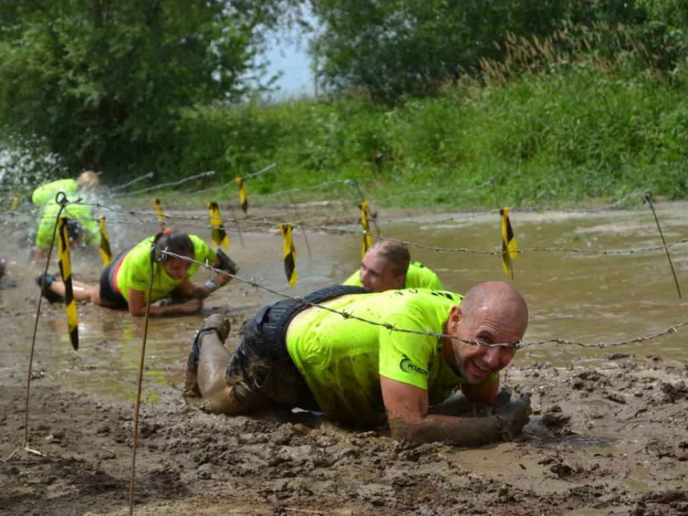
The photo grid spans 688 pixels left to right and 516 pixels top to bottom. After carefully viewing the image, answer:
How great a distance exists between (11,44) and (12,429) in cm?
2566

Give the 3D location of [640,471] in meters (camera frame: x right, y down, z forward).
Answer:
(1.41, 1.01, 4.92)

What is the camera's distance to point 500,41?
2812 centimetres

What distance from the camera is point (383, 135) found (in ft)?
80.1

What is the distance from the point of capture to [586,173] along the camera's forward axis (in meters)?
18.1

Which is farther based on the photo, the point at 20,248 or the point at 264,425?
the point at 20,248

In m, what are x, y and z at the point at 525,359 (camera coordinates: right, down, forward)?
(1.32, 0.74, 7.51)

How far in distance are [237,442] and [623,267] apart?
6.45 m

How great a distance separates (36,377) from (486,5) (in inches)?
869

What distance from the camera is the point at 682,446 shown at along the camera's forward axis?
17.0 ft

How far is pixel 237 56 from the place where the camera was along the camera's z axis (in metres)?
31.3

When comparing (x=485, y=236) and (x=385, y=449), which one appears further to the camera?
(x=485, y=236)

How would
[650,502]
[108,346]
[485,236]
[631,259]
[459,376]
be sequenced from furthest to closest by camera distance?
[485,236], [631,259], [108,346], [459,376], [650,502]

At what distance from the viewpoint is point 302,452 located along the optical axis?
547cm

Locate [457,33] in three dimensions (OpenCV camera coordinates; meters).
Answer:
(3.12, -6.15, 28.30)

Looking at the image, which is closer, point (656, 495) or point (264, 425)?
point (656, 495)

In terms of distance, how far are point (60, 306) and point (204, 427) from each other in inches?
250

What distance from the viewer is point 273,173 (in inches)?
1006

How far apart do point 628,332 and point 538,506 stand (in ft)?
12.9

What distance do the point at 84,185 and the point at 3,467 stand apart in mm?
9022

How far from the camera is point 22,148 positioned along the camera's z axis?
30000 millimetres

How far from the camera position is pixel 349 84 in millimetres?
29562

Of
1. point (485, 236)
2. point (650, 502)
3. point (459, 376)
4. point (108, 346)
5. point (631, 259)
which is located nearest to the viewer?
point (650, 502)
